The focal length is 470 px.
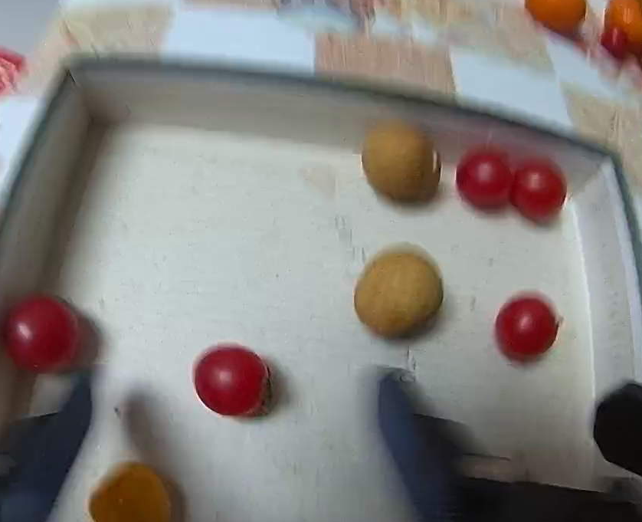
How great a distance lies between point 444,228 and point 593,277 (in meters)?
0.069

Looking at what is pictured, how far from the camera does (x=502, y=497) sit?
0.073 meters

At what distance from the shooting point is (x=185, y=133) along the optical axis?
162 mm

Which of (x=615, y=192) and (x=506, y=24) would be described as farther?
(x=506, y=24)

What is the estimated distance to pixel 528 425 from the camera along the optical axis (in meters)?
0.145

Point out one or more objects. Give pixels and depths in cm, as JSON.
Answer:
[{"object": "small orange-yellow fruit", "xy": [131, 500], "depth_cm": 10.1}]

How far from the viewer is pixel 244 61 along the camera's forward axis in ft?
0.602

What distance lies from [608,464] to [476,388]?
6.6cm

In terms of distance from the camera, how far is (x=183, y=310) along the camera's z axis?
0.139m

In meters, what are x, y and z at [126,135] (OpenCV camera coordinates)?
(-0.070, -0.046, 0.158)

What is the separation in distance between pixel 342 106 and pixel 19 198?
10.6 centimetres

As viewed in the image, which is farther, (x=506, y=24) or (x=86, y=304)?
(x=506, y=24)

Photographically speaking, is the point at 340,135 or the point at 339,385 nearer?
the point at 339,385

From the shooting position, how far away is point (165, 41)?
18.1cm

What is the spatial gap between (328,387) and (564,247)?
0.370ft

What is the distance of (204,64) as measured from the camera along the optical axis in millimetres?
138

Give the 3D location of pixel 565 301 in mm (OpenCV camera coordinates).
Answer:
(96, 16, 166)

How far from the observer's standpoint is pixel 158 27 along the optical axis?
18.4 centimetres
